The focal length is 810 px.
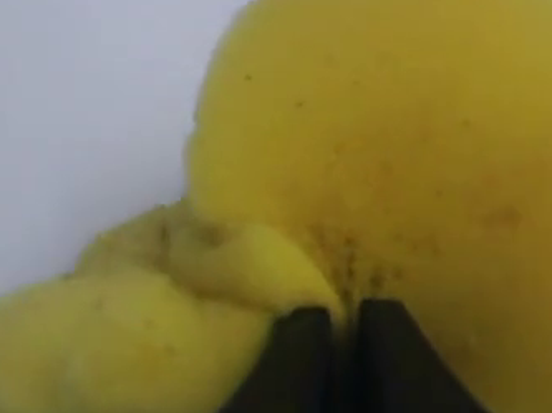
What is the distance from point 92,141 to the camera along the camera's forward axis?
0.198 m

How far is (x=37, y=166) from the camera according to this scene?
0.645ft

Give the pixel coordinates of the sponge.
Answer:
[474,153]

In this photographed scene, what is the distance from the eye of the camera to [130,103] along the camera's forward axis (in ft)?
0.655

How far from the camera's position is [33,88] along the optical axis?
7.94 inches

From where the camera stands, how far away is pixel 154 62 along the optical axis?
0.663ft

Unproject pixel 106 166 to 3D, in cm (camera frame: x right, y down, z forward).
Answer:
(-4.0, -0.9, 19.6)

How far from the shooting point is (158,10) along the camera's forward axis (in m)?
0.206

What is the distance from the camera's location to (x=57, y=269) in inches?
7.50

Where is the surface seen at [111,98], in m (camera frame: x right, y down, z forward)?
(-0.039, -0.026, 0.200)

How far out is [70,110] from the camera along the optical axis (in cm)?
20.0
